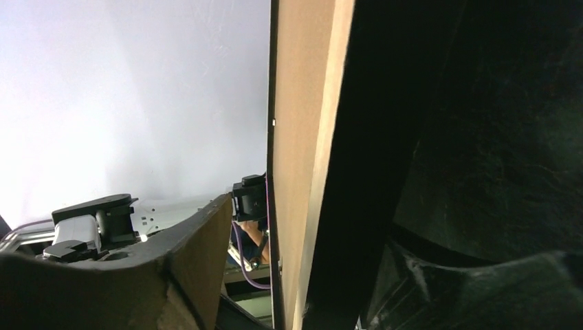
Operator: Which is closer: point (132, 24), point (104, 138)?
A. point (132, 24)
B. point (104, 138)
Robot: A.
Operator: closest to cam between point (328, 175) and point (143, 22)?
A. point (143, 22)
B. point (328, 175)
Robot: B.
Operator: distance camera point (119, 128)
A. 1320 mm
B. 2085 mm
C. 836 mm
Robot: C.
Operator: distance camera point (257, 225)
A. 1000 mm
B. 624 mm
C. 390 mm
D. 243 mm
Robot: B.
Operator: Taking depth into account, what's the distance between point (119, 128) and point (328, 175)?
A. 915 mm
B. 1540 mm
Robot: A.
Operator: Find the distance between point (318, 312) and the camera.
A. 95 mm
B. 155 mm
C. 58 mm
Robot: A.
